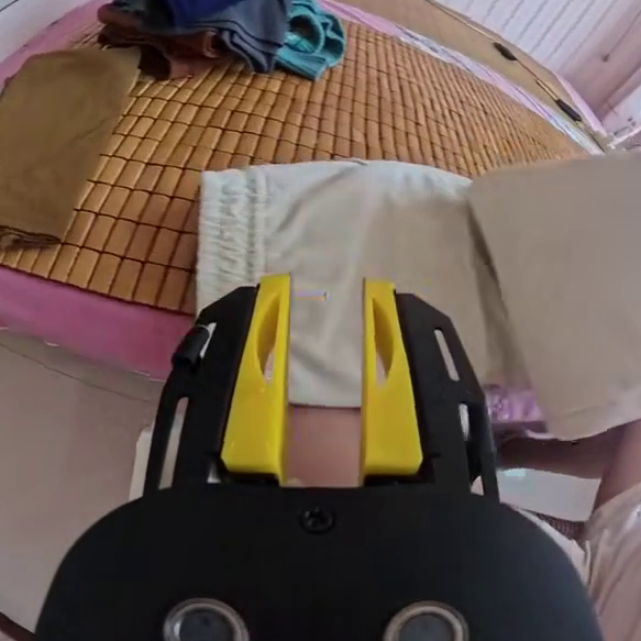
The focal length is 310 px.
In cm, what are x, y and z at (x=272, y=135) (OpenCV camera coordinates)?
(-7.0, -25.5, 37.8)

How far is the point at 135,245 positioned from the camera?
288mm

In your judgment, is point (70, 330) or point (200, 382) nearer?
point (200, 382)

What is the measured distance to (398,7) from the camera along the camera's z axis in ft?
2.73

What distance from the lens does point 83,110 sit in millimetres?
282

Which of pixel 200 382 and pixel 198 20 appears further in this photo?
pixel 198 20

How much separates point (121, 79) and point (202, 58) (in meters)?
0.14

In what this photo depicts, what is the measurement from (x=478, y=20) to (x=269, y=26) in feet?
6.68

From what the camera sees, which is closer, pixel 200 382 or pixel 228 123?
pixel 200 382

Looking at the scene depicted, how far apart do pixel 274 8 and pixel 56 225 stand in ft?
1.46

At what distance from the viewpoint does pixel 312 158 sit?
15.14 inches

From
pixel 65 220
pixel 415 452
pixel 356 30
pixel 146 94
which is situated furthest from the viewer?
pixel 356 30

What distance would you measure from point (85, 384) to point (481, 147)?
3.760 feet

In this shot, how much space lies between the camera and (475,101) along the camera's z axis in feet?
2.08

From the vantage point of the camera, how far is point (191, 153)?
34.0cm

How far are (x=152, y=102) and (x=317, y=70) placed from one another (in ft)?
0.97

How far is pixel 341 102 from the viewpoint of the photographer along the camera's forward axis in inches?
17.80

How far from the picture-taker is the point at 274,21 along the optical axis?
33.5 cm

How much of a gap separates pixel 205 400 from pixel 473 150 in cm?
68.3

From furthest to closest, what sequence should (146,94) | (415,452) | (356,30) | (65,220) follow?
1. (356,30)
2. (146,94)
3. (65,220)
4. (415,452)

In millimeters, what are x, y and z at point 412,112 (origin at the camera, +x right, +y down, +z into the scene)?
(185, -408, 506)

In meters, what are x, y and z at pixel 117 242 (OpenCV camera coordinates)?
(-0.220, -0.077, 0.283)

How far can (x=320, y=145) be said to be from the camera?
15.60 inches
